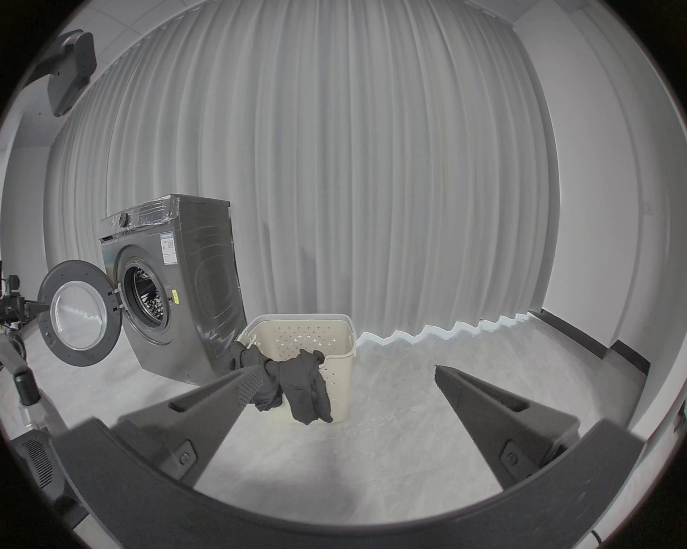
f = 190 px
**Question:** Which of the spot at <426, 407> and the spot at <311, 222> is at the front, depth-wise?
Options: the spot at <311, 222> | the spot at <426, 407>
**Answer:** the spot at <426, 407>

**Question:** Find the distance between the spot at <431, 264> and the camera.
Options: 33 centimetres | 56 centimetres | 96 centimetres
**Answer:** 96 centimetres

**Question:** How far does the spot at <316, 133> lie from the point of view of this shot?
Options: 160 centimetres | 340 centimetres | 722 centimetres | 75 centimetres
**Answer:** 75 centimetres

